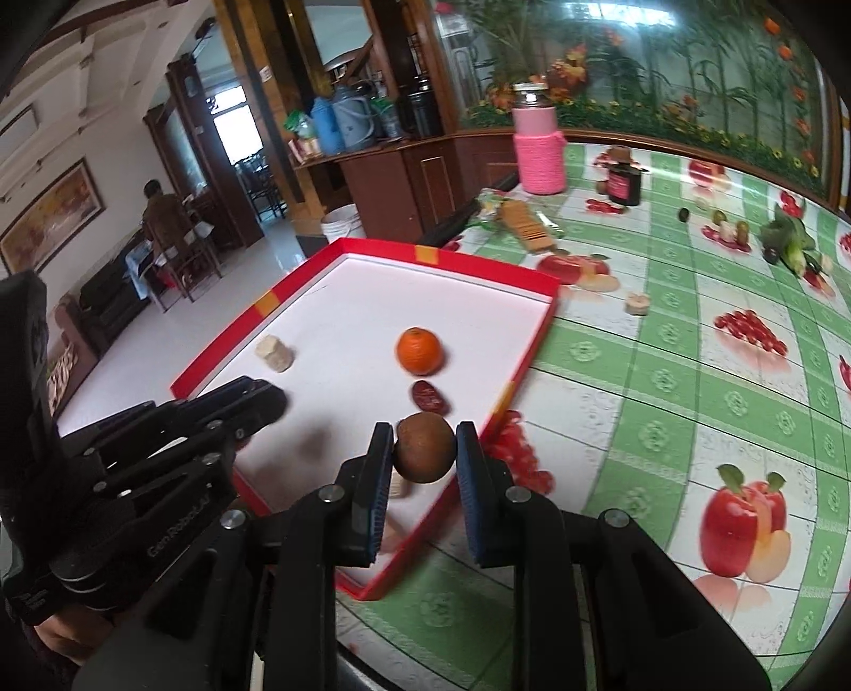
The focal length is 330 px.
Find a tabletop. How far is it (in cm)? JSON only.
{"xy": [692, 404], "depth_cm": 16.6}
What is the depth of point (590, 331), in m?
0.238
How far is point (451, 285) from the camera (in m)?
0.302
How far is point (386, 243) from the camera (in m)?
0.332
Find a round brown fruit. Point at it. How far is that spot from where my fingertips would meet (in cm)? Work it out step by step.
Where the fingertips would meet: at (424, 441), depth ≈ 12.9 cm
Round brown fruit: at (424, 447), depth ≈ 11.6 cm
Forward = object depth − fingertip depth = 11.6 − 12.9 = -1.3 cm
Right of the fingertips ≈ 0.0 cm
Down from the fingertips ≈ -0.1 cm
Distance = √(forward² + right² + down²) = √((-1.3)² + 0.0² + (-0.1)²) = 1.3 cm
